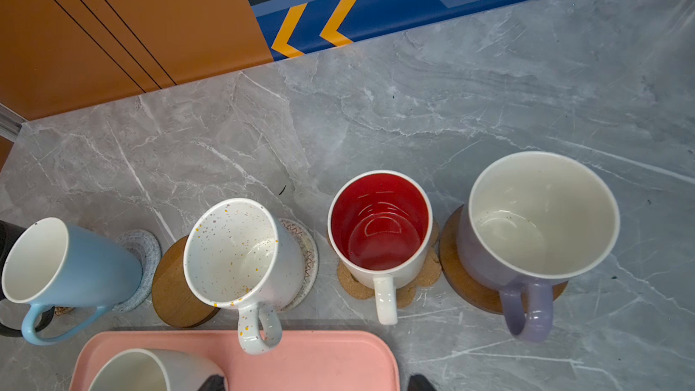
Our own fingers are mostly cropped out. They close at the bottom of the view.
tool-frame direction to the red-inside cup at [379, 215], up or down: down
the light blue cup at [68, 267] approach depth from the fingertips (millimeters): 178
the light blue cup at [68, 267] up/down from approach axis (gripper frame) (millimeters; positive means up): -75
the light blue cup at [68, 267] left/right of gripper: left
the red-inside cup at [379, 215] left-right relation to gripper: right
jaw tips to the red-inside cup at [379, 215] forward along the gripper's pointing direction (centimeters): 21.3
